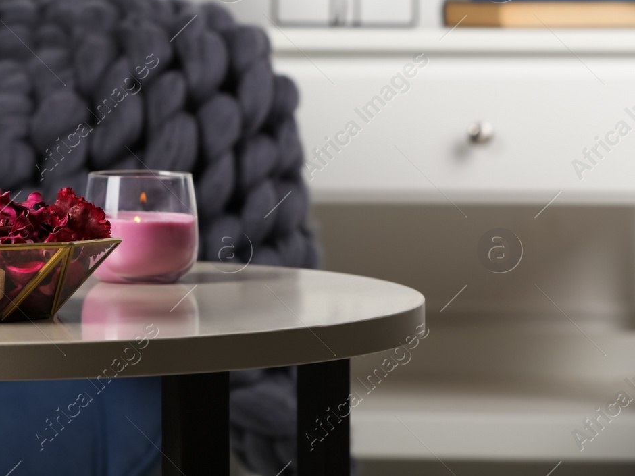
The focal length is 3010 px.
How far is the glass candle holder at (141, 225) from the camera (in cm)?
313.4
